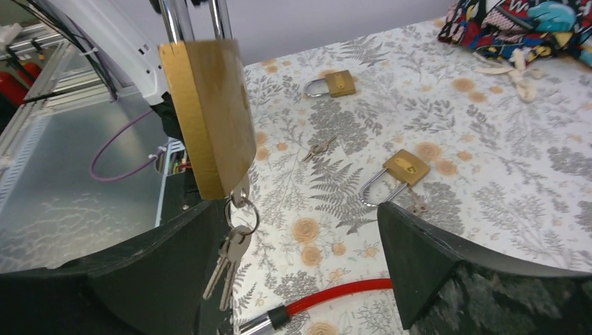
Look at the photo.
the key @ [319, 148] left/right of gripper	Right
measured depth of the key @ [319, 148]	53.4 cm
